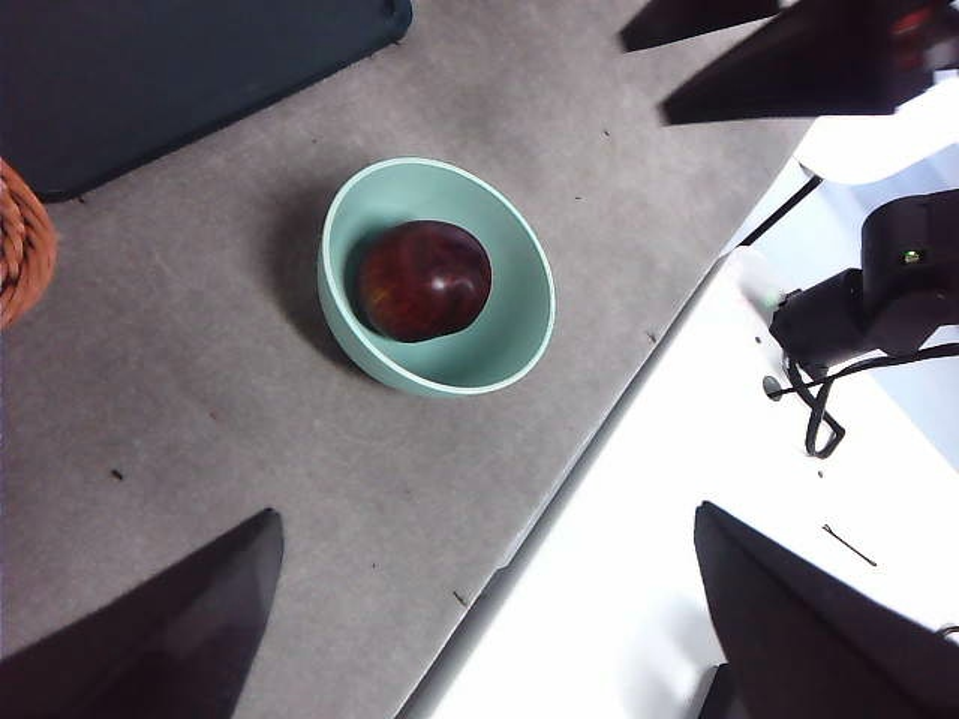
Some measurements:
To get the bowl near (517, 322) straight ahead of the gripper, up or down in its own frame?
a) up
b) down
b) down
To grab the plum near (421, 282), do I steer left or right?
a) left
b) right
a) left
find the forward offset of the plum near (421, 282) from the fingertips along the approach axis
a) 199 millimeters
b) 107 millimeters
a) 199 millimeters
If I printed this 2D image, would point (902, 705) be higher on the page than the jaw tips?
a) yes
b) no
b) no
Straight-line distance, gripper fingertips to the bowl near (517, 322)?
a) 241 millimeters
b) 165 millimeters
a) 241 millimeters
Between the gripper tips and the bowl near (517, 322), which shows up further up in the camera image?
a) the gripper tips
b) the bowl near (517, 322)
b) the bowl near (517, 322)
